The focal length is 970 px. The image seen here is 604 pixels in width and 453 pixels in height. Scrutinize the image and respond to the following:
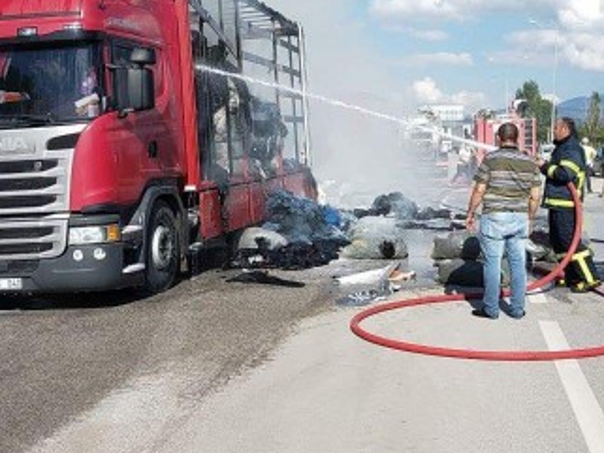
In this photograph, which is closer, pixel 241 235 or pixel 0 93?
pixel 0 93

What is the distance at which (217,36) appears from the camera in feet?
37.1

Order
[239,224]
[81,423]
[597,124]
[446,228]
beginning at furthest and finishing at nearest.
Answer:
[597,124], [446,228], [239,224], [81,423]

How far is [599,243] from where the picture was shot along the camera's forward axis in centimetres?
1400

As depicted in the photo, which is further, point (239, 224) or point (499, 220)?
point (239, 224)

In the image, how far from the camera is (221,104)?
11.3 meters

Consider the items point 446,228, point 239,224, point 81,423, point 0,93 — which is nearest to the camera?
point 81,423

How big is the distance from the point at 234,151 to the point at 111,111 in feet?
10.9

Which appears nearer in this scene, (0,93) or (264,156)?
(0,93)

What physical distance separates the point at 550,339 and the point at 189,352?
2.66 metres

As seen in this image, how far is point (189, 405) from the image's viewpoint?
564cm

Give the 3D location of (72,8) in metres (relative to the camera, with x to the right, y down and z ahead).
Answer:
(-2.06, -1.96, 8.61)

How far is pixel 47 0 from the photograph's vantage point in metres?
8.74

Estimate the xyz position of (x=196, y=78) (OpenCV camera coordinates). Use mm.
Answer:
(-1132, -1597, 10382)

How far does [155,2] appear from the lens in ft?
32.7

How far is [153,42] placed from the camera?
31.9ft

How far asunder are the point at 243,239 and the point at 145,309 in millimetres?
2956

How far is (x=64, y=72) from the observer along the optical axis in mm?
8581

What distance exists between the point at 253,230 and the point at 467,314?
13.8 feet

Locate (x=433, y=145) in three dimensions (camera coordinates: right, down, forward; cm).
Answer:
(397, -245, 2939)

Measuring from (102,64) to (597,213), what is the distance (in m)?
13.7

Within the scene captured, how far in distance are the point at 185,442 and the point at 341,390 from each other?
1.28 metres

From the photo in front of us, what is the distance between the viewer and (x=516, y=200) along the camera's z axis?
7867mm
